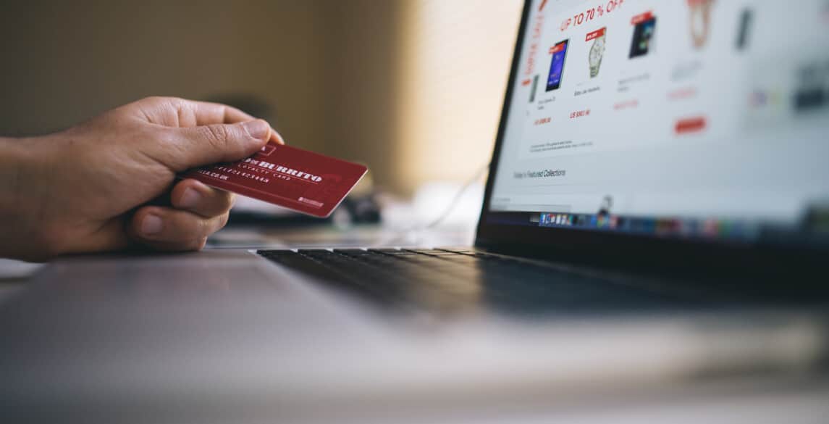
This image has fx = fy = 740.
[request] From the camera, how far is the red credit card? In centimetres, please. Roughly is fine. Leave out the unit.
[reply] 31
